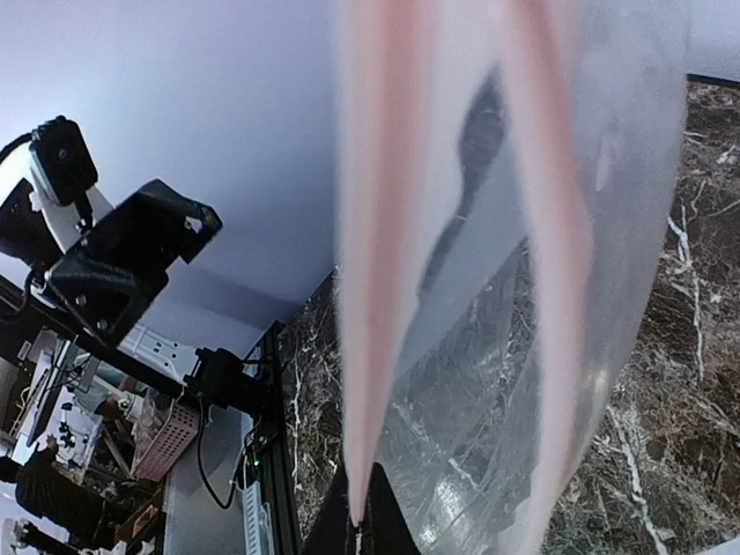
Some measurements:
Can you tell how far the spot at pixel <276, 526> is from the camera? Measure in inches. 18 in
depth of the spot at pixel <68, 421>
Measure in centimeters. 296 cm
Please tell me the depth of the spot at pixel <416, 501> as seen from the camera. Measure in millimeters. 315 mm
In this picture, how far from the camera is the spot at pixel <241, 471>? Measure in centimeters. 60 cm
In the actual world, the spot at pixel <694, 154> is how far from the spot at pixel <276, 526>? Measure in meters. 0.64 m
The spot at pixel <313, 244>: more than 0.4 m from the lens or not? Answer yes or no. yes
